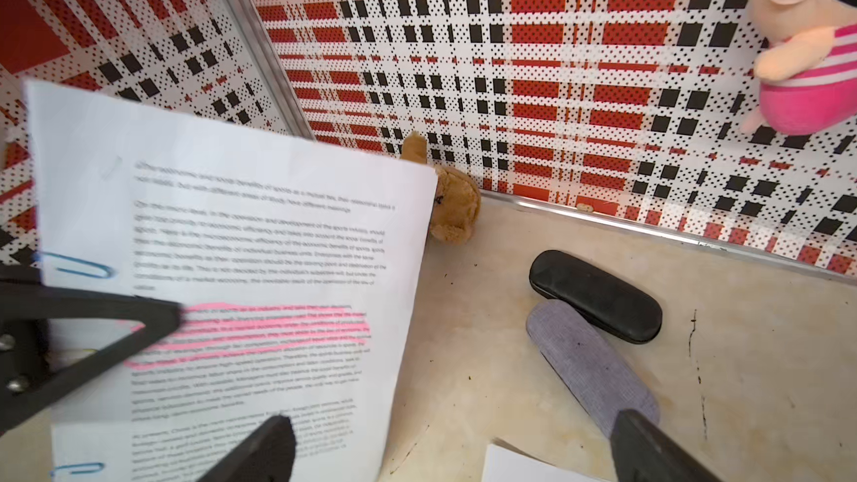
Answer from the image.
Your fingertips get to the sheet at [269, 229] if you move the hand 11.1 cm left, 0.9 cm up and 12.4 cm forward.
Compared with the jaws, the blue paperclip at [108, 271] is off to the left.
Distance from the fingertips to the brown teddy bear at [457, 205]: 41.5 cm.
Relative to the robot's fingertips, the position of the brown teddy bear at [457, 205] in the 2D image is higher.
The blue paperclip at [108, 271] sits 17.3 cm from the camera.
